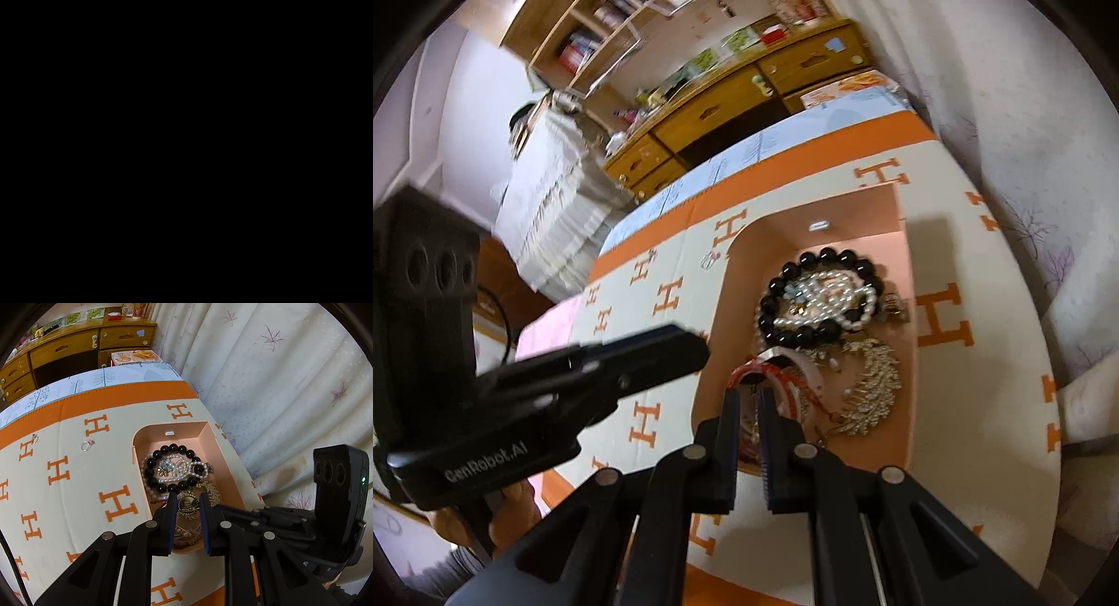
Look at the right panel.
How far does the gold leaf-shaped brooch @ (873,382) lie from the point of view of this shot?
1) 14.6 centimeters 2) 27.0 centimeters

1

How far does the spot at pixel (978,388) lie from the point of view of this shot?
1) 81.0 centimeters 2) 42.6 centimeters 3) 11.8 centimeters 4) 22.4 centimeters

3

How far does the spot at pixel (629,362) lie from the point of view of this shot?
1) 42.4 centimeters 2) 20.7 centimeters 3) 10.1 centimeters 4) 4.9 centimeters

3

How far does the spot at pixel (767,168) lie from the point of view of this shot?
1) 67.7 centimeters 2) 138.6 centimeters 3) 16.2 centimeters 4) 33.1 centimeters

4

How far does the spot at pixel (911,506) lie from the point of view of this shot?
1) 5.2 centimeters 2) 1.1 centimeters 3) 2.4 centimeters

1

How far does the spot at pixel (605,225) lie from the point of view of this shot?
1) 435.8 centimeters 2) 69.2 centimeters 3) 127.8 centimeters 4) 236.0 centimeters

3

